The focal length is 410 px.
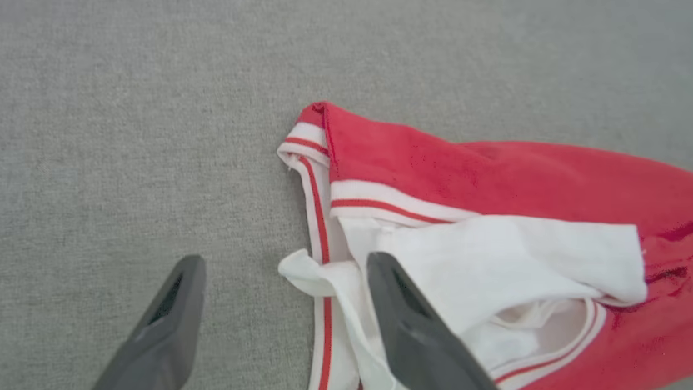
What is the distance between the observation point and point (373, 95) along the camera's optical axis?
0.250 metres

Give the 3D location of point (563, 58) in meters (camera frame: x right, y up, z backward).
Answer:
(0.155, 0.099, -0.319)

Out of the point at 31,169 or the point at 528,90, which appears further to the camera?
the point at 528,90

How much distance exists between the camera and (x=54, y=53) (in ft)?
0.681

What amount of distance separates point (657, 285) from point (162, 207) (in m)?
0.272

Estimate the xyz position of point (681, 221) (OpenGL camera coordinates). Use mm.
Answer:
(206, -16, -276)

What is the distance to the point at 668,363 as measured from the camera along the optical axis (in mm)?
239

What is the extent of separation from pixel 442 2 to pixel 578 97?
116 millimetres

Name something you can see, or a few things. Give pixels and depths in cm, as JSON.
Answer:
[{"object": "garment", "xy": [508, 182], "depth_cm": 23.7}]

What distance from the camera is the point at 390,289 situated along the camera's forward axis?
86 mm

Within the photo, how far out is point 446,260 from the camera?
0.636ft

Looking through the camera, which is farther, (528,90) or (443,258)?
(528,90)

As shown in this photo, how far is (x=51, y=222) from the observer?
16.7 centimetres

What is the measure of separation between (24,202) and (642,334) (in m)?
0.318

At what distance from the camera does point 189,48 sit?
0.759ft

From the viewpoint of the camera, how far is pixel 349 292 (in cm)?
17.2

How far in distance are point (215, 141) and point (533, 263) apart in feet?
0.547
